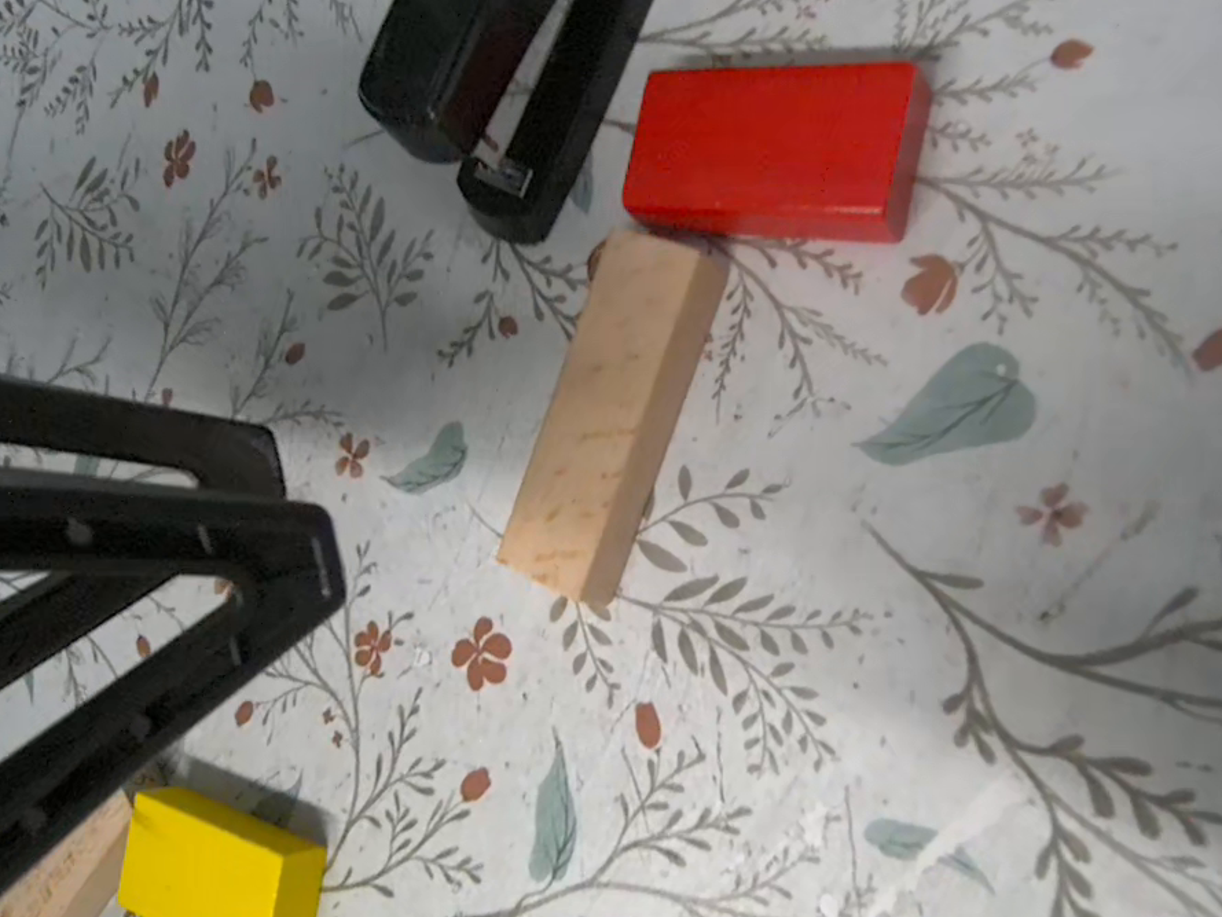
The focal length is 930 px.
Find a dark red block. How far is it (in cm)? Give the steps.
Location: (780, 147)
Opposite edges: (635, 141), (918, 154)
Apparent size = sqrt((918 - 635)**2 + (154 - 141)**2) = 283 px
Real size ~ 6.1 cm
Depth = focal length * real size / apparent size = 930 * 6.1 / 283 = 20.0 cm
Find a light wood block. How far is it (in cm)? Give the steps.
Location: (643, 325)
Opposite edges: (554, 398), (670, 436)
Apparent size = sqrt((670 - 554)**2 + (436 - 398)**2) = 122 px
Real size ~ 2.7 cm
Depth = focal length * real size / apparent size = 930 * 2.7 / 122 = 20.6 cm
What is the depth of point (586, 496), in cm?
20.2
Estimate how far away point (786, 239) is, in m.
0.202
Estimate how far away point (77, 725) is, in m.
0.123
